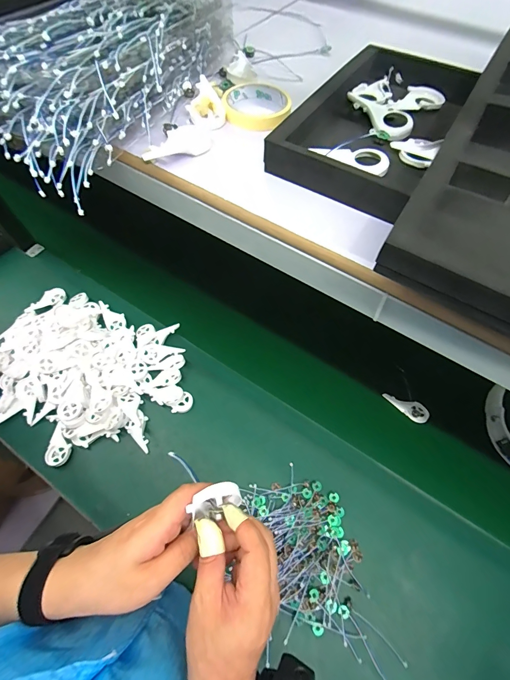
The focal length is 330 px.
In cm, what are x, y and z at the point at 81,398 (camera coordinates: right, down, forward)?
(-35.6, 11.9, 66.7)

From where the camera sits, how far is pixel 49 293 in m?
0.824

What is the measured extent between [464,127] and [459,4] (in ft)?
2.074

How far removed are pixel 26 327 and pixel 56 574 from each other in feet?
2.086

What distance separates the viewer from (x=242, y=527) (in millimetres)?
273

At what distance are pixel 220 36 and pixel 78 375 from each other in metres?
0.649

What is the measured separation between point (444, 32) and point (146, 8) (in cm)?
52.5

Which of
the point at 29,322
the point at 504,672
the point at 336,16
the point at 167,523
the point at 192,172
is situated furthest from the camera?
the point at 29,322

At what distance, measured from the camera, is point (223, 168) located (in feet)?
1.311

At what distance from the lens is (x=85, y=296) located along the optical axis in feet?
2.661

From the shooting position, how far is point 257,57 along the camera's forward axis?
51.2cm

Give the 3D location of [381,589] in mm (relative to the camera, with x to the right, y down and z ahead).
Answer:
(216, 425, 554)

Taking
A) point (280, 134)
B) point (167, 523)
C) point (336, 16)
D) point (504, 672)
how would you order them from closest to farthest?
point (167, 523) → point (280, 134) → point (504, 672) → point (336, 16)

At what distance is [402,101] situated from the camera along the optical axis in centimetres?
42.3

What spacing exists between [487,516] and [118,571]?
804 mm

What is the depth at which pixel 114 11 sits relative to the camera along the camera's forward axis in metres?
0.401

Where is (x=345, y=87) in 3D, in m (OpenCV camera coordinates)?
(0.117, -0.326, 0.419)

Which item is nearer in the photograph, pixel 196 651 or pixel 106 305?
pixel 196 651

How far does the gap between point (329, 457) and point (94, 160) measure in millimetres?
608

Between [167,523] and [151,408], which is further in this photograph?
[151,408]

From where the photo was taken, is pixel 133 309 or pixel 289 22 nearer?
pixel 289 22

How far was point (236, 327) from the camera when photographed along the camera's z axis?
0.981 metres

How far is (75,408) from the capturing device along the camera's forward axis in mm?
655
